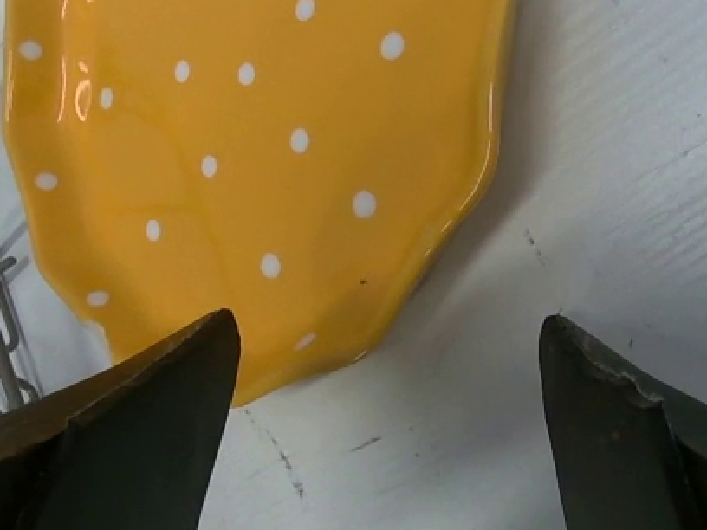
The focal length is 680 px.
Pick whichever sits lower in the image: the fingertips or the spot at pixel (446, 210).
the fingertips
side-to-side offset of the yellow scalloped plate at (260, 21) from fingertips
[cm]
left by 3.9 centimeters
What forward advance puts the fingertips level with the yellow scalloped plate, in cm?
9.3 centimeters
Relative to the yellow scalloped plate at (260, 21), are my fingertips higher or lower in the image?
lower
